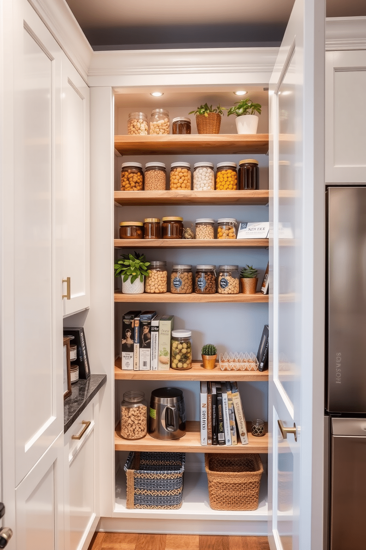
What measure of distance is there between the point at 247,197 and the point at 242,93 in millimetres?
562

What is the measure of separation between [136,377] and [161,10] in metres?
1.77

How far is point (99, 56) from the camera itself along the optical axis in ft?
6.19

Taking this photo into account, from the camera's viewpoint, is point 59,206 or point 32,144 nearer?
point 32,144

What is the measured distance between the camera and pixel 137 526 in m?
2.01

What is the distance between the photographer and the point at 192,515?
77.5 inches

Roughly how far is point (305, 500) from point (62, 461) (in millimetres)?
874

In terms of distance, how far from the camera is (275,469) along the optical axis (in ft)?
5.15

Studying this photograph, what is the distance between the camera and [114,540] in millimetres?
1955

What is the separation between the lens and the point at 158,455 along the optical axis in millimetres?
2246

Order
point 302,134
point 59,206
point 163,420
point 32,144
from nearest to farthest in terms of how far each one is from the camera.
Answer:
point 302,134
point 32,144
point 59,206
point 163,420

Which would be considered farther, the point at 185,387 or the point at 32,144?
the point at 185,387

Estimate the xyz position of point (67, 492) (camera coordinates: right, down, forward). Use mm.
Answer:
(-437, 821, 1498)

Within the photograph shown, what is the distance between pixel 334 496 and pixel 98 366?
1.17 m

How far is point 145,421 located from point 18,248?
50.5 inches

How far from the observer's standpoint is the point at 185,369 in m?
2.04

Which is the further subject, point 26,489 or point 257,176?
point 257,176

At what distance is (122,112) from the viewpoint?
2330mm

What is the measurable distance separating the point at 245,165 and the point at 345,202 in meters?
0.65

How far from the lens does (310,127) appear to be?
969 millimetres

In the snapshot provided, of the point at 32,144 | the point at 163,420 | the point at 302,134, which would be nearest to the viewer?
the point at 302,134

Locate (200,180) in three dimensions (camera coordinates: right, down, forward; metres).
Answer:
(0.09, -0.48, 2.03)

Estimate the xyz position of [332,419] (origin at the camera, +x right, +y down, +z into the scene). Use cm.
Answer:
(58, 56, 155)
